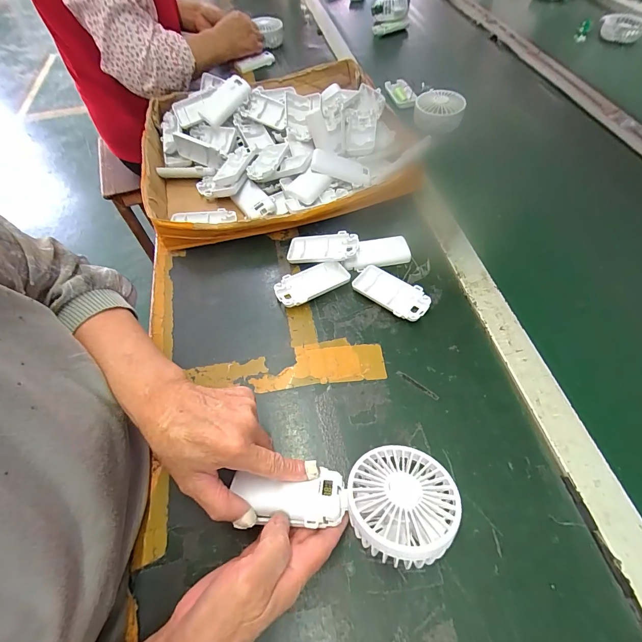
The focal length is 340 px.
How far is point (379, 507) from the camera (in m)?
0.264
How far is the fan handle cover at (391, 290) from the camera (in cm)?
43.7
